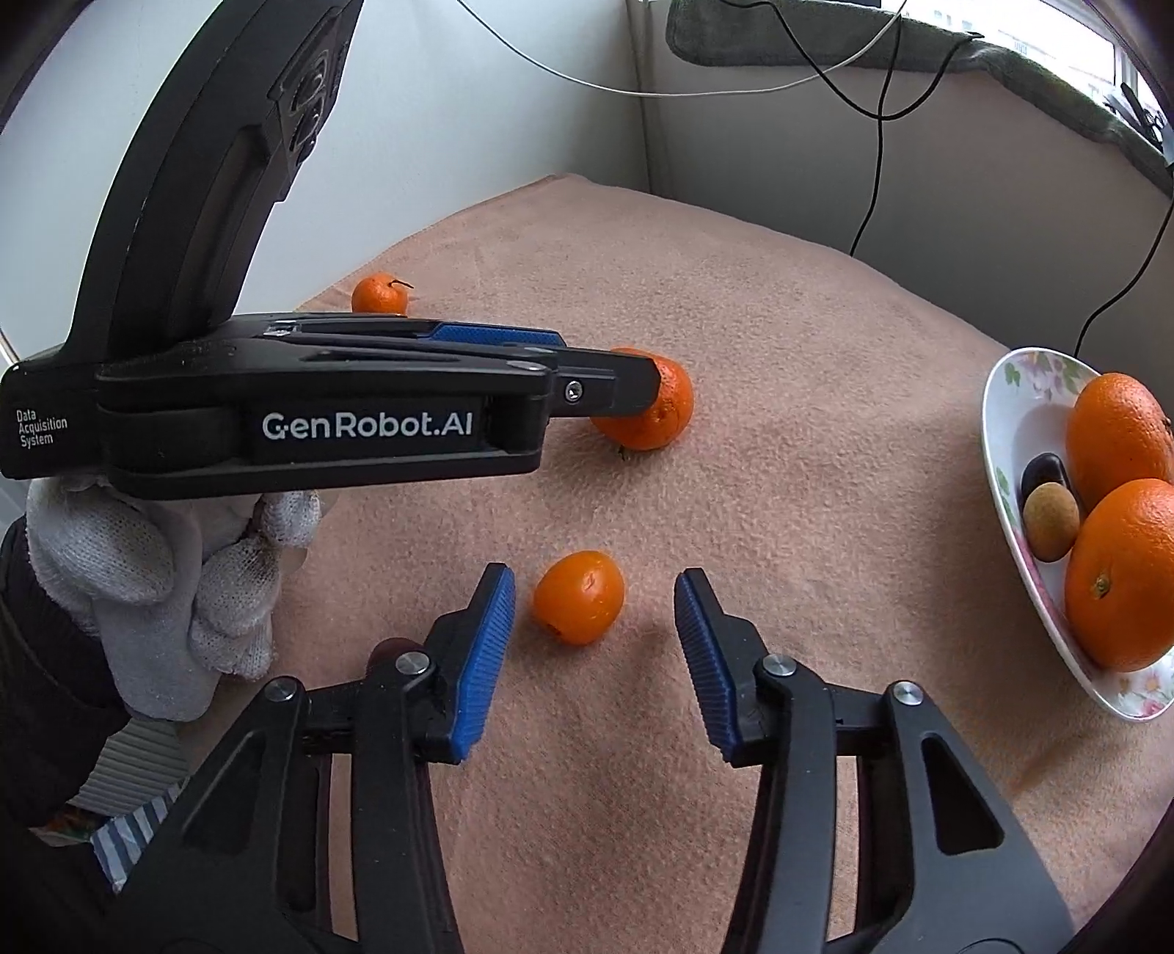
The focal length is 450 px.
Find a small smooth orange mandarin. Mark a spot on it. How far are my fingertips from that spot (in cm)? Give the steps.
Where the fingertips would meet: at (593, 588), depth ~ 12.9 cm
Small smooth orange mandarin: at (579, 596), depth ~ 11.8 cm
Forward = object depth - fingertip depth = 11.8 - 12.9 = -1.1 cm
Right of the fingertips ~ -0.4 cm
Down from the fingertips ~ -0.1 cm
Distance = sqrt(forward**2 + right**2 + down**2) = sqrt((-1.1)**2 + (-0.4)**2 + (-0.1)**2) = 1.2 cm
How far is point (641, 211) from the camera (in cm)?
29.7
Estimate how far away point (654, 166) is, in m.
0.45
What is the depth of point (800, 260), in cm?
23.5
